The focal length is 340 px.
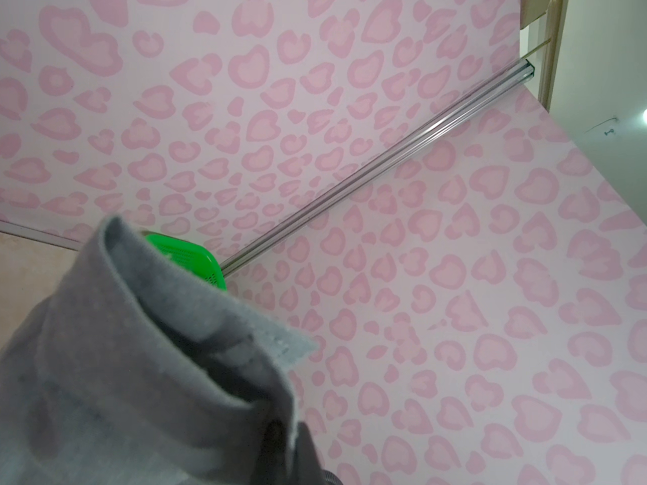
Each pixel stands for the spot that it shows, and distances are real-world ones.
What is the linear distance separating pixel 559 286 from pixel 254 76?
2.163 feet

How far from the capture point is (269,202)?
0.85 meters

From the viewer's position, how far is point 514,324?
0.69 metres

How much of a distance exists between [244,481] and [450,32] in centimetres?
75.1

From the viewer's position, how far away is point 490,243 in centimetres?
74.8

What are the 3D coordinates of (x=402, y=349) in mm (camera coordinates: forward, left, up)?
(766, -170, -224)

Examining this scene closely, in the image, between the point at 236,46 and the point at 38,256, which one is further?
the point at 38,256

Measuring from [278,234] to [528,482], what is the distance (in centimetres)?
71.6

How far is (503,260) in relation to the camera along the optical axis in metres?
0.73

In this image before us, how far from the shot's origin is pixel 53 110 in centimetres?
46.8

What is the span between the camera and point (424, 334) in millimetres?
757

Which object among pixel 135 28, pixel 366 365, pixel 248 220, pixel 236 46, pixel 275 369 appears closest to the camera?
pixel 275 369

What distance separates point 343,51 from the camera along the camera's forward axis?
1.971 feet

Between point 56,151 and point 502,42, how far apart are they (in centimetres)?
85.4

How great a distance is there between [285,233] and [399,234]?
1.019 ft

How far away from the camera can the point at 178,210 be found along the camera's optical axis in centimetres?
74.3

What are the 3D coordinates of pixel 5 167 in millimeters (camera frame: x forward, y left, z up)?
(500, 526, 116)

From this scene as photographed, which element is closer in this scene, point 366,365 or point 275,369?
point 275,369

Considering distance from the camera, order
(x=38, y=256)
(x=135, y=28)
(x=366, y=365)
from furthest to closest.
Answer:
1. (x=366, y=365)
2. (x=38, y=256)
3. (x=135, y=28)

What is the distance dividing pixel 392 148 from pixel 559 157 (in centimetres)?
33.0

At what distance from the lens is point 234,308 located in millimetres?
92

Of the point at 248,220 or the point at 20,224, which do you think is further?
the point at 248,220

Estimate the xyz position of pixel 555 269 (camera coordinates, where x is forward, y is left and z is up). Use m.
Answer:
(0.690, -0.432, -0.050)
